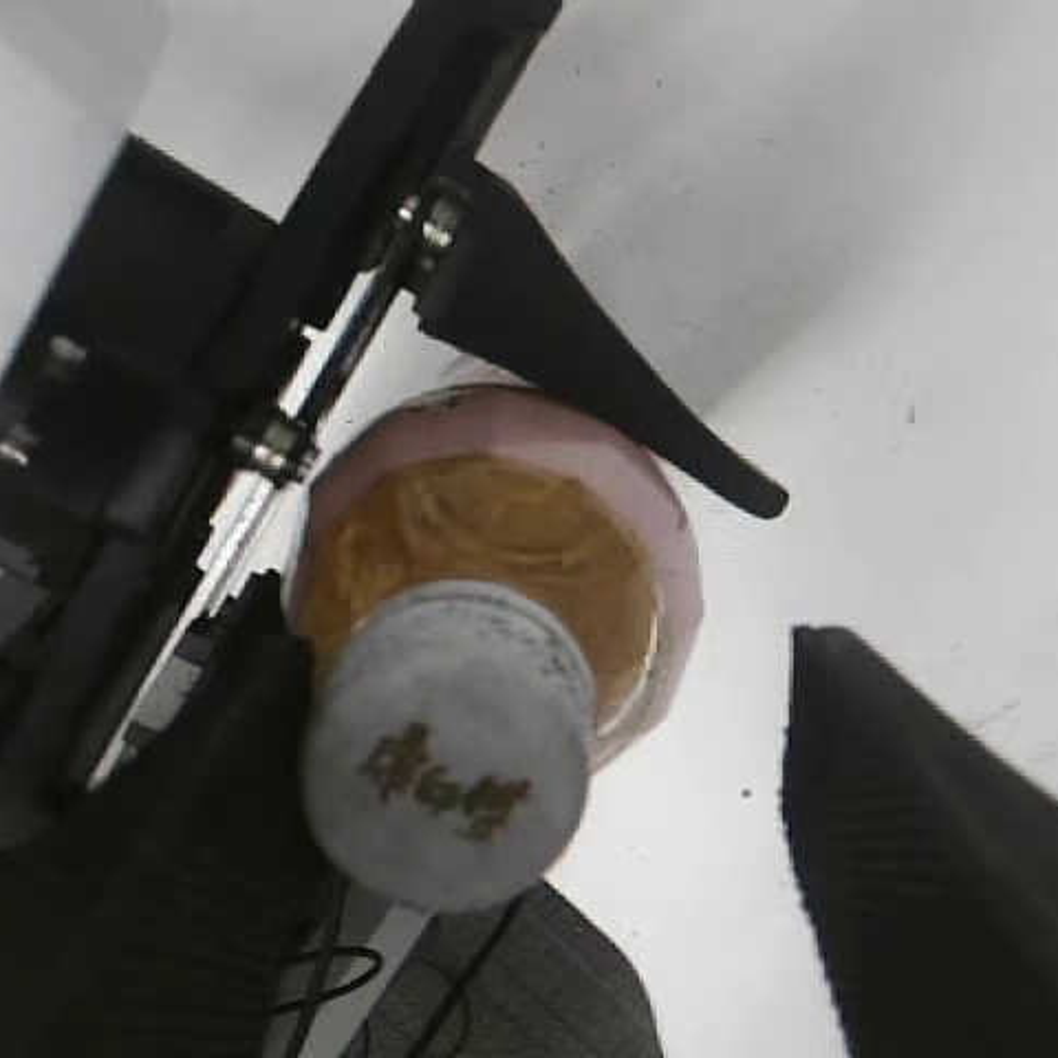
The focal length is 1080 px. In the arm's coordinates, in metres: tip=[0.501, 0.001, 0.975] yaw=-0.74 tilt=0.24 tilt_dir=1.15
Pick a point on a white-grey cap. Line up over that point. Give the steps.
White-grey cap: pixel (446, 765)
Where the gripper would land: (557, 715)
Gap right in the image ≈ -0.010 m
Gap up in the image ≈ 0.002 m
Image right, in the arm's axes = (cos(yaw), sin(yaw)) = (cos(-0.74), sin(-0.74)) = (0.738, -0.674)
Image up, in the arm's axes = (-sin(yaw), cos(yaw)) = (0.674, 0.738)
Move = gap right · image right + gap up · image up = -0.010 · (0.738, -0.674) + 0.002 · (0.674, 0.738) = (-0.006, 0.008) m
Target = tip + move = (0.501, 0.001) + (-0.006, 0.008) = (0.495, 0.009) m
Length of the move = √((-0.006)² + 0.008²) = 0.010 m
Lined up to begin with (within 0.02 m)? 0.010 < 0.02, so yes
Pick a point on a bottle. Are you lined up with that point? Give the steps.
Bottle: pixel (497, 605)
Where the gripper would land: (557, 715)
Gap right in the image ≈ -0.006 m
Gap up in the image ≈ 0.015 m
Image right, in the arm's axes = (cos(yaw), sin(yaw)) = (cos(-0.74), sin(-0.74)) = (0.738, -0.674)
Image up, in the arm's axes = (-sin(yaw), cos(yaw)) = (0.674, 0.738)
Move = gap right · image right + gap up · image up = -0.006 · (0.738, -0.674) + 0.015 · (0.674, 0.738) = (0.006, 0.015) m
Target = tip + move = (0.501, 0.001) + (0.006, 0.015) = (0.507, 0.016) m
Length of the move = √(0.006² + 0.015²) = 0.016 m
Lined up (within 0.02 m)? 0.016 < 0.02, so yes
